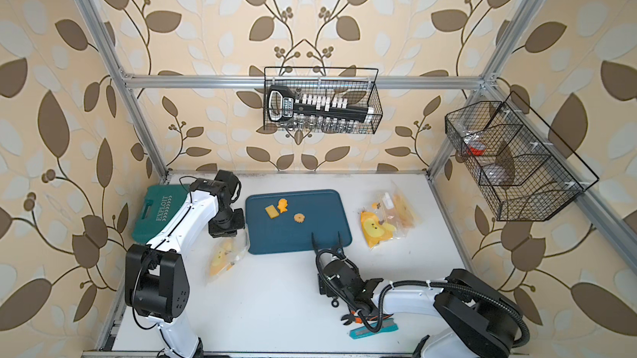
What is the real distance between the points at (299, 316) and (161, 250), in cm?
51.6
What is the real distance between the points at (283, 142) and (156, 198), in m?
0.54
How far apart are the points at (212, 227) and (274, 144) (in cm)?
50.0
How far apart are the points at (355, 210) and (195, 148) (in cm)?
69.9
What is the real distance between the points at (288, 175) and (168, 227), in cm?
77.4
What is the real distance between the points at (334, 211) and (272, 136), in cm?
38.4
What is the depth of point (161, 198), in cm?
107.7
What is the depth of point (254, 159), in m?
1.22
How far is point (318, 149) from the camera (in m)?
1.17
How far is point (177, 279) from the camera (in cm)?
47.7
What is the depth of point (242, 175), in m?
1.23
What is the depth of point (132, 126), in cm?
105.4
